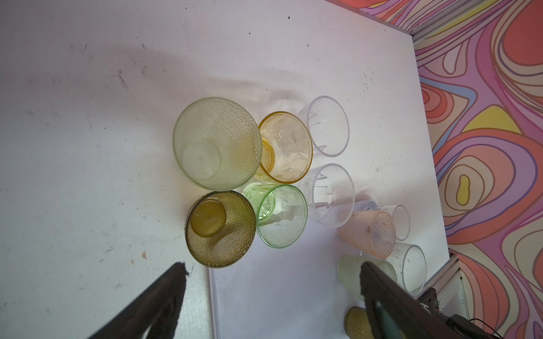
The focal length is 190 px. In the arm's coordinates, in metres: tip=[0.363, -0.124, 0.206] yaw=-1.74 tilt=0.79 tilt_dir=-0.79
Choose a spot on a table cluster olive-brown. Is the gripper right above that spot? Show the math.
Table cluster olive-brown: pixel (220, 229)
Going straight down, the gripper lands at: (201, 226)
Offset right in the image: about 0.024 m
Offset up in the image: about -0.005 m
Image right, in the arm's axes = (cos(yaw), sin(yaw)) = (cos(-1.74), sin(-1.74)) = (-0.168, -0.986)
Image up, in the arm's axes = (-sin(yaw), cos(yaw)) = (0.986, -0.168)
Move = offset right * image right + offset up * image up = 0.024 * (-0.168, -0.986) + (-0.005) * (0.986, -0.168) = (-0.009, -0.023) m
Target = tip + move = (0.363, -0.124) + (-0.009, -0.023) = (0.354, -0.147) m
Distance to move = sqrt((-0.009)^2 + (-0.023)^2) = 0.025 m
Lined up (within 0.02 m)? 0.025 >= 0.02, so no
